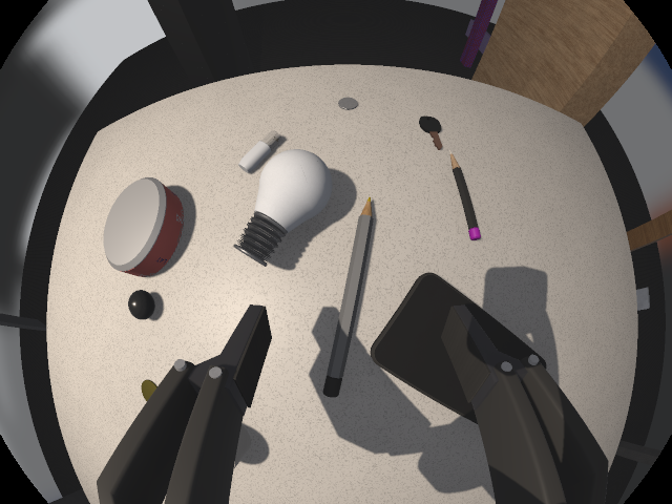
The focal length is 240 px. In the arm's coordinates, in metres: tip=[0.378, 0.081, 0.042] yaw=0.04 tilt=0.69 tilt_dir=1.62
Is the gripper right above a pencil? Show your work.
Pencil: at (349, 303)
Where the gripper would land if lowered straight down: (354, 322)
Gap right in the picture ≈ -0.005 m
Gap up in the picture ≈ 0.012 m
Picture right, in the arm's axes = (cos(yaw), sin(yaw)) = (cos(0.04), sin(0.04)) = (0.999, 0.040)
Picture up, in the arm's axes = (-sin(yaw), cos(yaw)) = (-0.040, 0.999)
Move = gap right × picture right + gap up × picture up = -0.005 × (0.999, 0.040) + 0.012 × (-0.040, 0.999) = (-0.005, 0.012) m
Goal = tip + move = (0.378, 0.081) + (-0.005, 0.012) = (0.373, 0.093) m
Length of the move = √((-0.005)² + 0.012²) = 0.013 m
Lined up (within 0.02 m)? 0.013 < 0.02, so yes
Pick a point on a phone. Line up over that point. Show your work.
Phone: at (423, 347)
Where the gripper would land if lowered straight down: (354, 322)
Gap right in the picture ≈ 0.045 m
Gap up in the picture ≈ -0.017 m
Picture right, in the arm's axes = (cos(yaw), sin(yaw)) = (cos(0.04), sin(0.04)) = (0.999, 0.040)
Picture up, in the arm's axes = (-sin(yaw), cos(yaw)) = (-0.040, 0.999)
Move = gap right × picture right + gap up × picture up = 0.045 × (0.999, 0.040) + (-0.017) × (-0.040, 0.999) = (0.046, -0.015) m
Goal = tip + move = (0.378, 0.081) + (0.046, -0.015) = (0.424, 0.066) m
Length of the move = √(0.046² + (-0.015)²) = 0.048 m
Lined up before the move (within 0.02 m)? 0.048 ≥ 0.02, so no
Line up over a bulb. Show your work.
Bulb: at (285, 201)
Where the gripper would land if lowered straight down: (354, 322)
Gap right in the picture ≈ -0.042 m
Gap up in the picture ≈ 0.069 m
Picture right, in the arm's axes = (cos(yaw), sin(yaw)) = (cos(0.04), sin(0.04)) = (0.999, 0.040)
Picture up, in the arm's axes = (-sin(yaw), cos(yaw)) = (-0.040, 0.999)
Move = gap right × picture right + gap up × picture up = -0.042 × (0.999, 0.040) + 0.069 × (-0.040, 0.999) = (-0.045, 0.067) m
Goal = tip + move = (0.378, 0.081) + (-0.045, 0.067) = (0.333, 0.148) m
Length of the move = √((-0.045)² + 0.067²) = 0.081 m
Lined up before the move (within 0.02 m)? 0.081 ≥ 0.02, so no
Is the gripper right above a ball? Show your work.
Ball: at (141, 305)
Where the gripper would land if lowered straight down: (354, 322)
Gap right in the picture ≈ -0.164 m
Gap up in the picture ≈ 0.000 m
Picture right, in the arm's axes = (cos(yaw), sin(yaw)) = (cos(0.04), sin(0.04)) = (0.999, 0.040)
Picture up, in the arm's axes = (-sin(yaw), cos(yaw)) = (-0.040, 0.999)
Move = gap right × picture right + gap up × picture up = -0.164 × (0.999, 0.040) + 0.000 × (-0.040, 0.999) = (-0.164, -0.007) m
Goal = tip + move = (0.378, 0.081) + (-0.164, -0.007) = (0.214, 0.074) m
Length of the move = √((-0.164)² + (-0.007)²) = 0.164 m
Lined up (within 0.02 m)? 0.164 ≥ 0.02, so no
